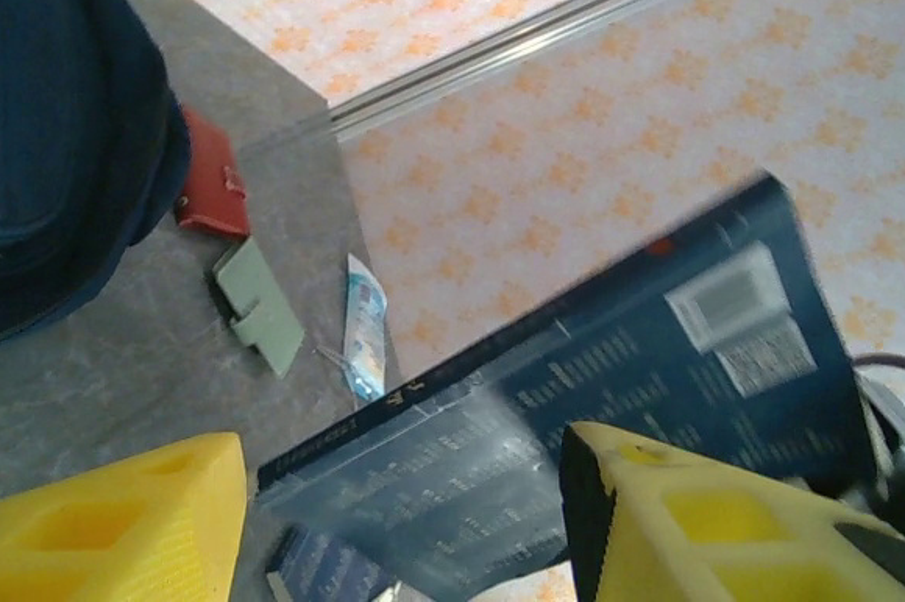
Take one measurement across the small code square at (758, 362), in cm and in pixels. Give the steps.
True span ≈ 2.3 cm
Endpoints: (731, 376), (804, 341)
Apparent span = √((804 - 731)² + (376 - 341)²) = 81 px
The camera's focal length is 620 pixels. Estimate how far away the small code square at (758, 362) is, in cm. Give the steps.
Distance from the camera = focal length · true span / apparent span = 620 · 2.3 / 81 = 17.6 cm
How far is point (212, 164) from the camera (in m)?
0.52
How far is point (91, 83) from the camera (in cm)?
33.4
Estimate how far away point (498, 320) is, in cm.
82.4
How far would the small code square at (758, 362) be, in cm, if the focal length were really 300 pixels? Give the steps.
Distance from the camera = focal length · true span / apparent span = 300 · 2.3 / 81 = 8.5 cm
